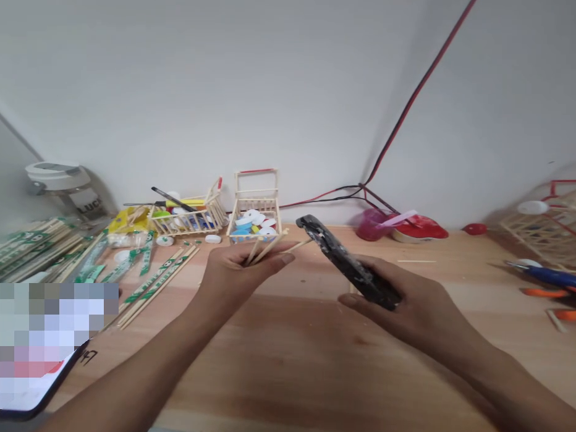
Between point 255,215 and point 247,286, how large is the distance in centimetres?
21.3

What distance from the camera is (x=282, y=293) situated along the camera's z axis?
1.034ft

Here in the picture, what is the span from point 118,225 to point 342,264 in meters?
0.426

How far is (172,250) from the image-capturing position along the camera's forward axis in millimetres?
352

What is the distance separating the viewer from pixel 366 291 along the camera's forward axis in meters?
0.212

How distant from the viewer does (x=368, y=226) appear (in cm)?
43.9

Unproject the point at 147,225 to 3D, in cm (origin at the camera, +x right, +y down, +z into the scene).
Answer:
(-28.6, 2.6, 35.0)

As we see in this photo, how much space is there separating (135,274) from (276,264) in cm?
27.3

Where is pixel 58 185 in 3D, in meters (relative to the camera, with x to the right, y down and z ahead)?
(-0.405, -0.072, 0.268)

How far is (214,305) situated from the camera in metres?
0.170

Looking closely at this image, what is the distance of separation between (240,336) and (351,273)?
0.181 meters

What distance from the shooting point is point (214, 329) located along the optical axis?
171mm

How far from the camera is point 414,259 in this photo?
1.398 feet

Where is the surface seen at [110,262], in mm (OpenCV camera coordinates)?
(-329, 116, 302)

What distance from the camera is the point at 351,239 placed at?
45.8 centimetres

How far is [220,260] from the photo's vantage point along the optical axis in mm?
191

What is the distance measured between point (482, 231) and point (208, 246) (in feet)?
1.888
